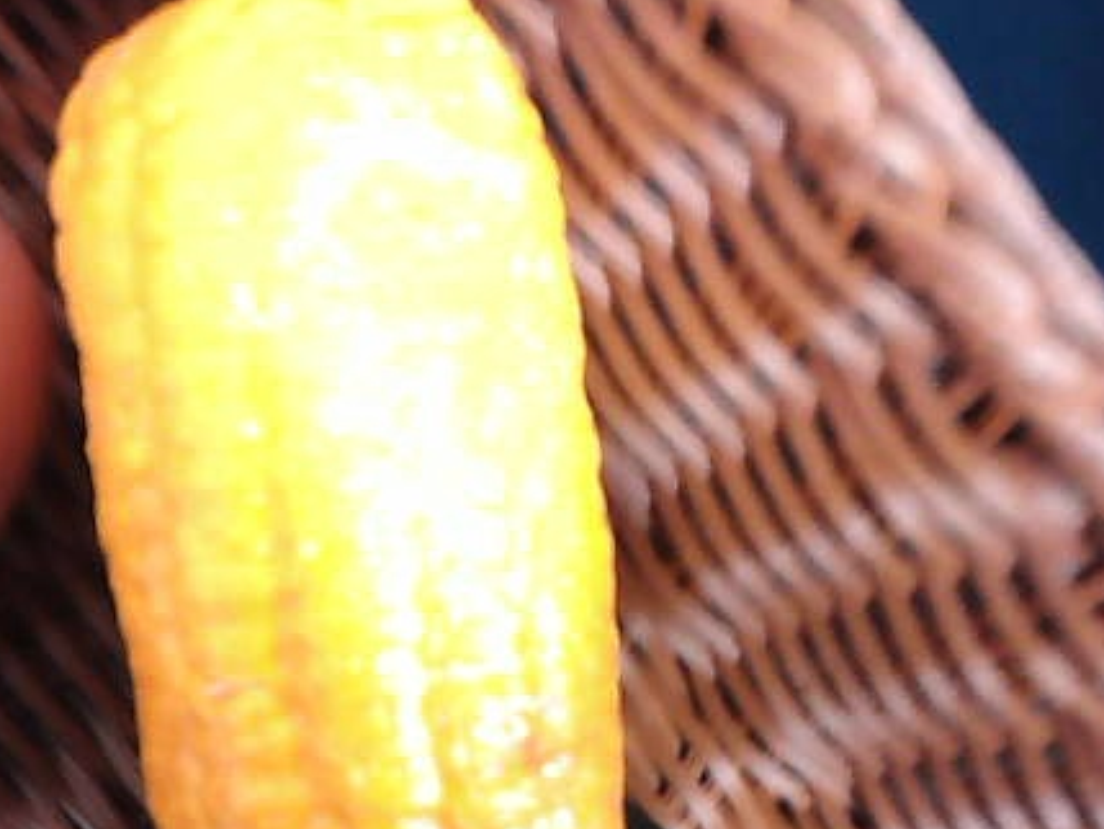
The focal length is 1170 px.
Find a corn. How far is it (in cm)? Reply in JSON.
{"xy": [358, 580], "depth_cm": 8.2}
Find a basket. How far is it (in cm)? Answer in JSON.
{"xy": [845, 580], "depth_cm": 12.7}
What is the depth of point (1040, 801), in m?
0.13
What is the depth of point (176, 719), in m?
0.09
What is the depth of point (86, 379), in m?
0.09
